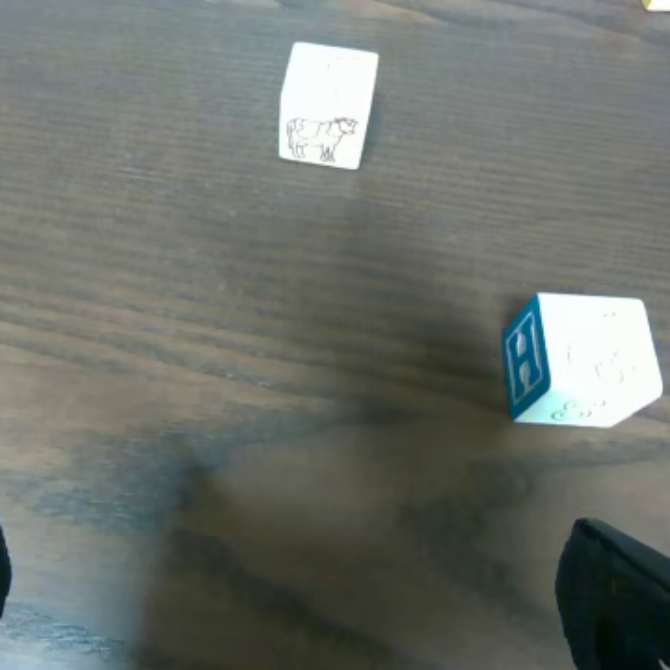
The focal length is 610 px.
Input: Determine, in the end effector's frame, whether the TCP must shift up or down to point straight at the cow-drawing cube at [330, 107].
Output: up
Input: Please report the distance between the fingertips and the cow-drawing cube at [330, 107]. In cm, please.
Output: 15.4 cm
